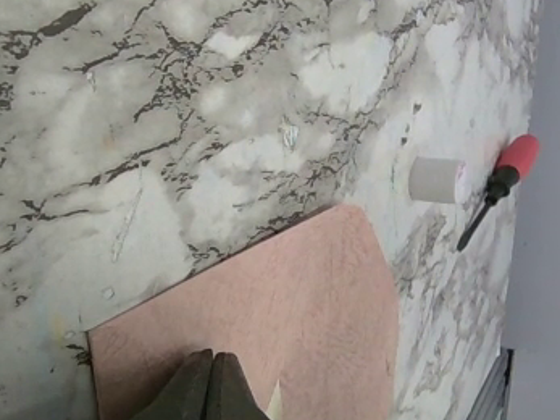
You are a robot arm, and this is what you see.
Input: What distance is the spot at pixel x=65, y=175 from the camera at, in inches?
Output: 4.2 in
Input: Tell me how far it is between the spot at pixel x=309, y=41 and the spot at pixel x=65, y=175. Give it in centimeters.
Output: 9.9 cm
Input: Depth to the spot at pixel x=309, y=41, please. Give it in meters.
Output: 0.186 m
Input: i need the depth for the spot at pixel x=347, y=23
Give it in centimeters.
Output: 21.0 cm
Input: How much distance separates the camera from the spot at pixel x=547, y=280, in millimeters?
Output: 666 mm
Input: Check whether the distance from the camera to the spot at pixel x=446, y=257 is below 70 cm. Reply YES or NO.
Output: YES
